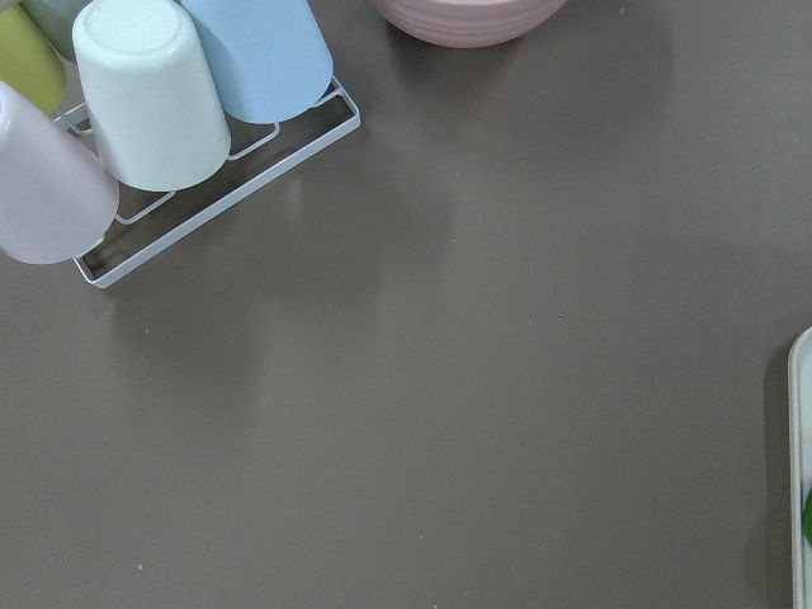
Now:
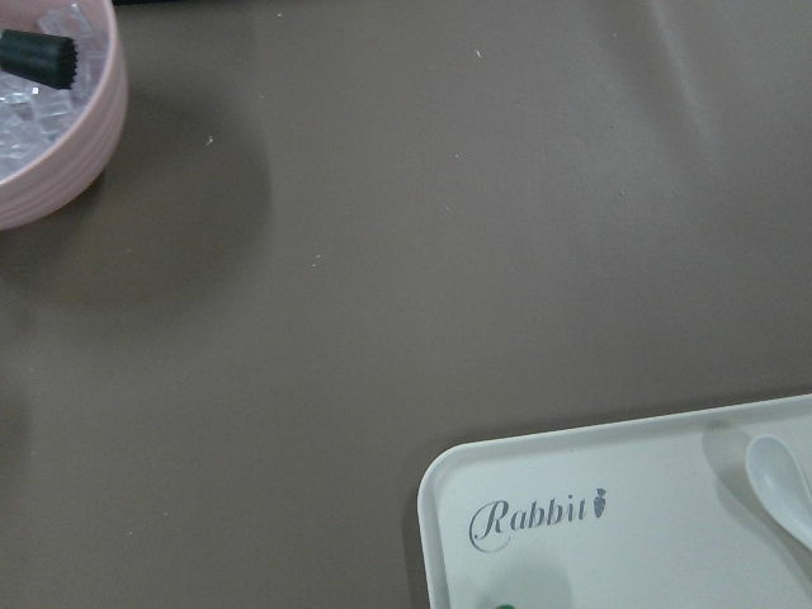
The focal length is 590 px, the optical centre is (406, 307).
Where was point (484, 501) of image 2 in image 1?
out of view
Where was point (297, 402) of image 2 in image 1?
[682, 250]
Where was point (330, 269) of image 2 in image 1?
[722, 144]
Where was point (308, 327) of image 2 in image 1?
[698, 190]
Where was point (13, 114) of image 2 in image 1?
out of view
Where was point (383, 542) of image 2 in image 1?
[747, 382]
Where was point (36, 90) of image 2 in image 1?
out of view
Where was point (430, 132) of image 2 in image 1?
out of view
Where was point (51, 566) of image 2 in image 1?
[464, 332]
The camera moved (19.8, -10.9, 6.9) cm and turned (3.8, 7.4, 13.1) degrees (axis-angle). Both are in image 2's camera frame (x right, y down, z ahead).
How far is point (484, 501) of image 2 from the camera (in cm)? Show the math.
In image 1: out of view, so can't triangulate
Depth by eye ≈ 35.8 cm
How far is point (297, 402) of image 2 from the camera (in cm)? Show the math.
In image 1: (682, 250)
Lens distortion: small
Corrected for the turn = (682, 250) rotated by (-3.8, -7.4, -13.1) degrees = (579, 242)
Parallax in x = 579 - 297 = 282 px
Pixels from centre = 579 - 406 = 173 px
Depth = (focal length · move right - pixels from centre · move ahead) / parallax = (590 · 19.8 - 173 · 6.9) / 282 = (11682 - 1193.7) / 282 = 10488.3 / 282 = 37.2 cm
